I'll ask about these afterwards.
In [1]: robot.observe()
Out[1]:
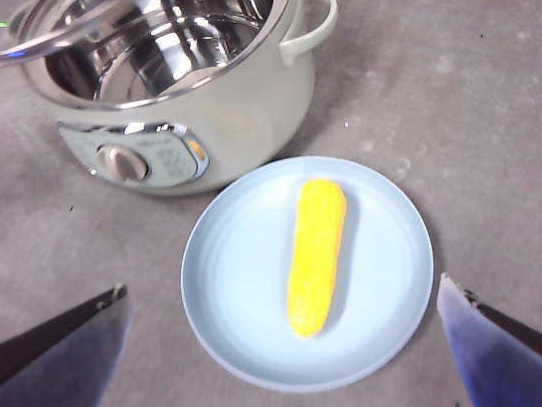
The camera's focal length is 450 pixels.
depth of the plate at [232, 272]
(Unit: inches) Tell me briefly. Around 15.1 in.
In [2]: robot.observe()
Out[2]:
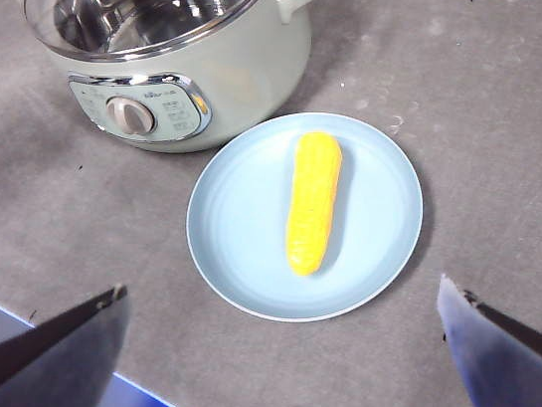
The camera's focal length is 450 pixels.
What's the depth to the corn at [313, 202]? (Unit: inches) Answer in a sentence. It's 14.1 in away.
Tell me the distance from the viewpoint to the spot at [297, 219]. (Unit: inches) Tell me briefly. Maybe 14.0 in.
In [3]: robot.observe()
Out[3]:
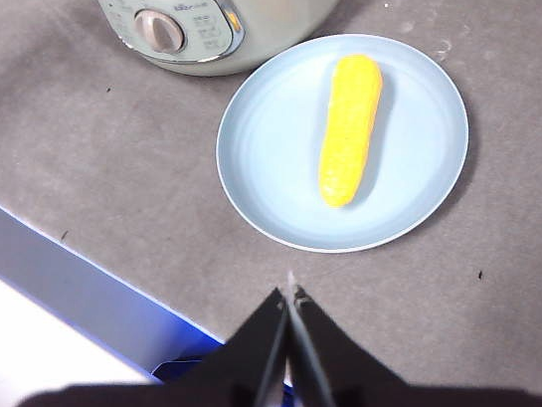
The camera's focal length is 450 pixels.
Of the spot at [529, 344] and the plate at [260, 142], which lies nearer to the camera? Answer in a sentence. It looks like the spot at [529, 344] is nearer.
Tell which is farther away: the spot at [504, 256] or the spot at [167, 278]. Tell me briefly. The spot at [167, 278], I'd say.
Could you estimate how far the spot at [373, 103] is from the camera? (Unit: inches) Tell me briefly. Looks like 13.9 in.
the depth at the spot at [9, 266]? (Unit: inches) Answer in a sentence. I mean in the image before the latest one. Its depth is about 17.4 in.
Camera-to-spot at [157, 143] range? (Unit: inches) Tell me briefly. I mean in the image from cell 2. Estimated at 16.8 in.
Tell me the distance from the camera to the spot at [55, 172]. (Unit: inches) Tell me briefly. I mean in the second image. 19.4 in, roughly.
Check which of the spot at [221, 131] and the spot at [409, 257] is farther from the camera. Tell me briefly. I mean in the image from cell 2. The spot at [221, 131].
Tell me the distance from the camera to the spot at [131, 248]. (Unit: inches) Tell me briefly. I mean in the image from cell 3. Close to 15.4 in.
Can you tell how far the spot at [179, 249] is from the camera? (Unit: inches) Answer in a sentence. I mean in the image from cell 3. The camera is 14.9 in from the spot at [179, 249].
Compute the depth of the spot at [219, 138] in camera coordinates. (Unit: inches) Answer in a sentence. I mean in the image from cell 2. I'd say 17.0 in.
